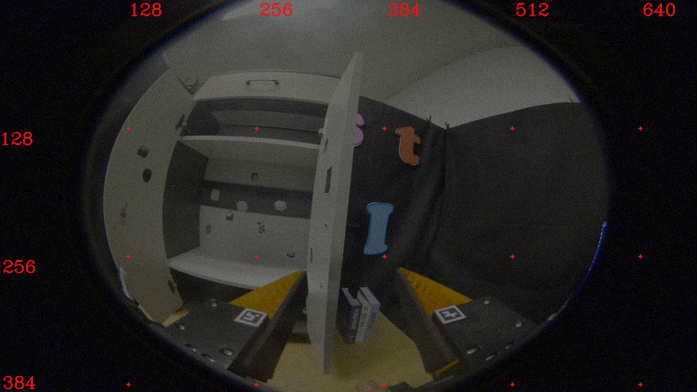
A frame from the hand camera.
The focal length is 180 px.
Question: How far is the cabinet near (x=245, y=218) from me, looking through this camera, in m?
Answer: 0.610 m

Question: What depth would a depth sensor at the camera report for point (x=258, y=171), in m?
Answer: 0.628 m

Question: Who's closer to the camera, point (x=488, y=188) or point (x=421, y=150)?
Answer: point (x=488, y=188)

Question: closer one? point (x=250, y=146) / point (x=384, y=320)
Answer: point (x=250, y=146)

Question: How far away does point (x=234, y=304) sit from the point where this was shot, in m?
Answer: 0.076 m

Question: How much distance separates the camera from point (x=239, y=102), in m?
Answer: 0.399 m

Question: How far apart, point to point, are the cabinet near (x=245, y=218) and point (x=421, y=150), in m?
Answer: 1.009 m

